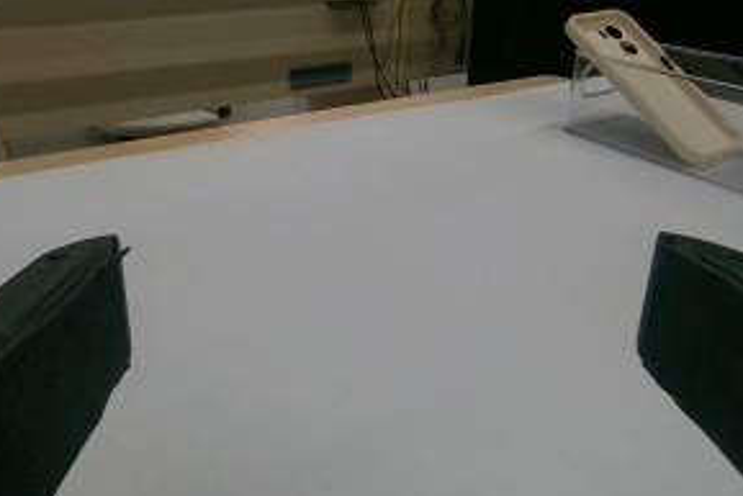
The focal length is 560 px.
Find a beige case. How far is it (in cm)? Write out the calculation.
Location: (672, 101)
Endpoints: (585, 14), (721, 155)
Span in the image = √((721 − 585)² + (155 − 14)²) = 196 px
True span ≈ 16.9 cm
Distance from the camera = focal length × true span / span in the image = 560 × 16.9 / 196 = 48.3 cm
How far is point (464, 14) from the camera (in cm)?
183.2
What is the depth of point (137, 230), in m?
0.350
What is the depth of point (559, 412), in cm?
21.9
